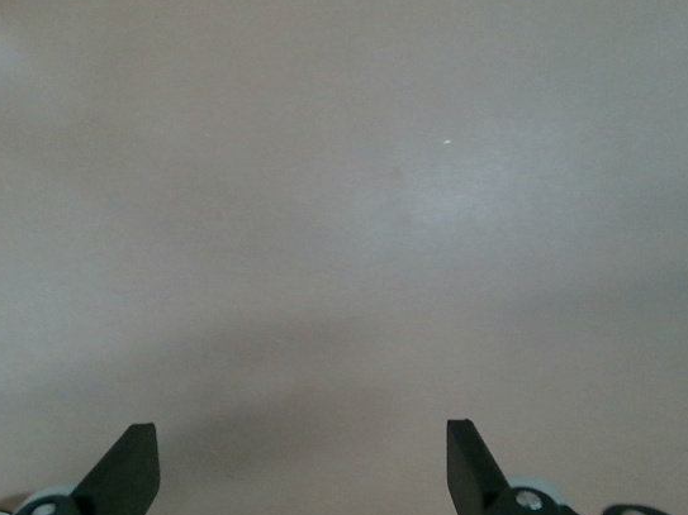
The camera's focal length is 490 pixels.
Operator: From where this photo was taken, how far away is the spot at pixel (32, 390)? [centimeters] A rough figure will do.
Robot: Around 41 centimeters.
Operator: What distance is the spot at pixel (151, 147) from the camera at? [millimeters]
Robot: Close to 421 millimeters.
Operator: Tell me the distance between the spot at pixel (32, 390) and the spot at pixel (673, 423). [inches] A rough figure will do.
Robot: They're about 21 inches apart.
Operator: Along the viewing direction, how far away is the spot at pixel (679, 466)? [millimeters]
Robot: 414 millimeters from the camera.
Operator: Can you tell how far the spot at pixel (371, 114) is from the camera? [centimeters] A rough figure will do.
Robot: About 42 centimeters.
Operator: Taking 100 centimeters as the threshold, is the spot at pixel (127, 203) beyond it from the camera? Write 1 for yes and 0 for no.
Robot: 0
